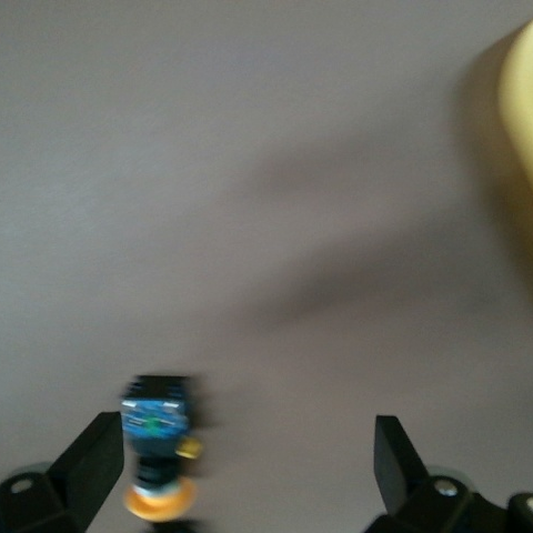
### Pushing the yellow-capped button at (x=157, y=444) rightward: does that bring it nearer the image centre?
yes

### Imagine arms parked at each side of the frame. Which arm, right or left, would need to stretch more to reach the yellow-capped button at (x=157, y=444)?
right

